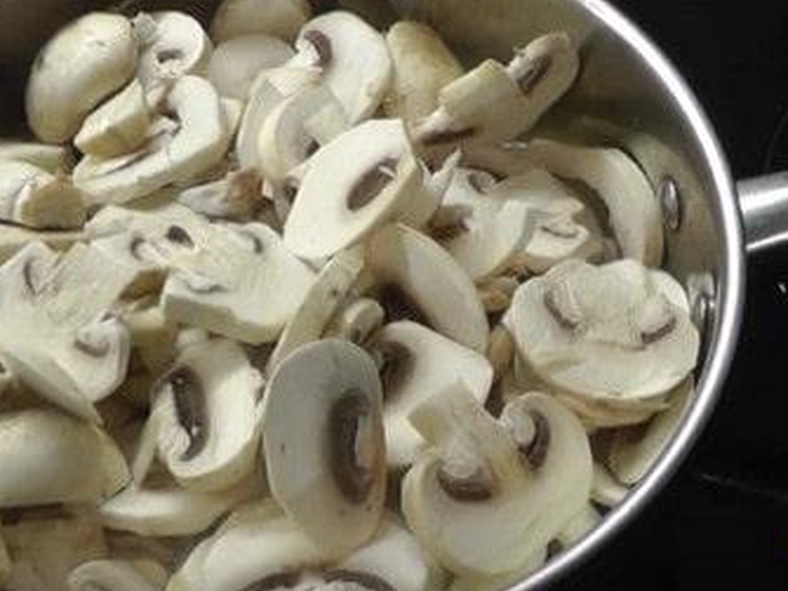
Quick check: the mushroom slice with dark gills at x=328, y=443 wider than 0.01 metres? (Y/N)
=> Y
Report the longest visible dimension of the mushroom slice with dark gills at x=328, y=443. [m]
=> 0.046 metres
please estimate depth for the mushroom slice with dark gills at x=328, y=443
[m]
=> 0.556 metres
